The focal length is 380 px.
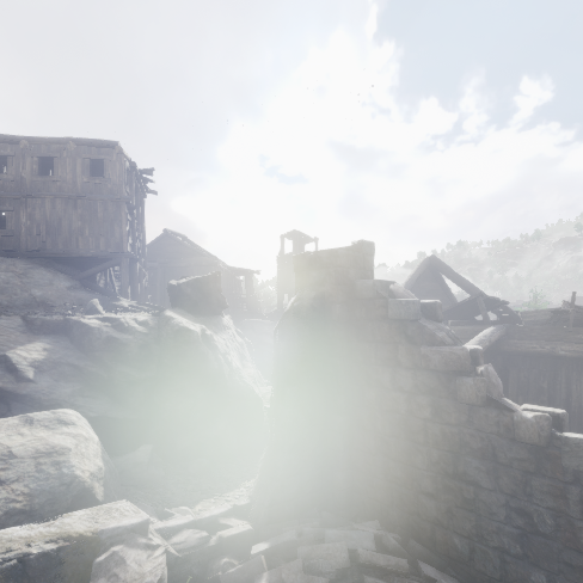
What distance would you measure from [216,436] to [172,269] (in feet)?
83.9

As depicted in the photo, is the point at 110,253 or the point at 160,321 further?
the point at 110,253

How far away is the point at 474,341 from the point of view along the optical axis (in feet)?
33.2

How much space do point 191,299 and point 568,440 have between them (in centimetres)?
1336

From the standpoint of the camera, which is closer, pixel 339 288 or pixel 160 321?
pixel 339 288

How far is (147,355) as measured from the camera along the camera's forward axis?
12.3m

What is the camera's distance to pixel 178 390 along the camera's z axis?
12.2 meters

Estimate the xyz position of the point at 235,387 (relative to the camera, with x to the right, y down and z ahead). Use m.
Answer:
(-1.96, 3.39, 13.08)

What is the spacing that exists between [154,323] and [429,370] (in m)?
9.83

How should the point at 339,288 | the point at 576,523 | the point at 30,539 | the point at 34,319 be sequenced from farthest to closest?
the point at 34,319 > the point at 339,288 > the point at 576,523 > the point at 30,539

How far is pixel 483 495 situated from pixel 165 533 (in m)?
4.88

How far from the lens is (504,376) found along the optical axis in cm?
1109

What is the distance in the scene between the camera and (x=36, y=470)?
6.59 m

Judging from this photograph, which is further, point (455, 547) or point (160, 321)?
point (160, 321)

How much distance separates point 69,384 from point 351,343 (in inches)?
355

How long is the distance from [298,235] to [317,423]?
33949 millimetres

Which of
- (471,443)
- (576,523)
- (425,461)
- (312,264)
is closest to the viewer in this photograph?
(576,523)

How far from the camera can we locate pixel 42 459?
6820mm

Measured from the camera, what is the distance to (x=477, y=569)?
5.66 metres

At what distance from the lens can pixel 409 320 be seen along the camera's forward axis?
6.73m

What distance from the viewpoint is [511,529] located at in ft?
17.7

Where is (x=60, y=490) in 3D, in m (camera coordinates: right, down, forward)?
(-4.17, 3.59, 6.46)

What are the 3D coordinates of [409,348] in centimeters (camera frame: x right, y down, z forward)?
(202, 100, 669)
